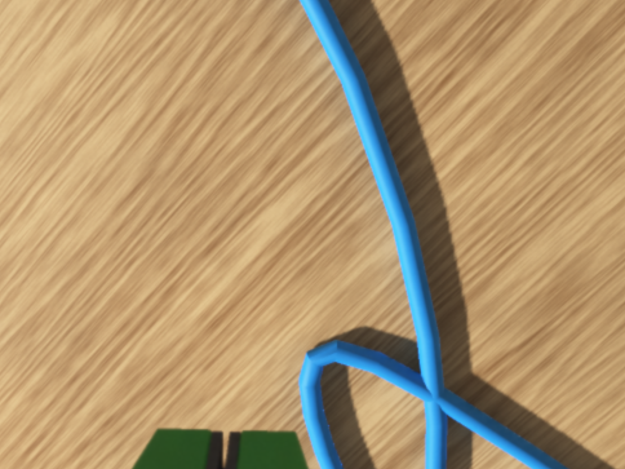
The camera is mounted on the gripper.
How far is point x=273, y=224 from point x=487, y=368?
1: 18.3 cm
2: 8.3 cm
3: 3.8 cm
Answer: 2
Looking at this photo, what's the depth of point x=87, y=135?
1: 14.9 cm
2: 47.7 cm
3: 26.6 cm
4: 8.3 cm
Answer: 3
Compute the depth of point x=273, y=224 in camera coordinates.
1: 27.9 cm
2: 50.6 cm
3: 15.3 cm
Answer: 1
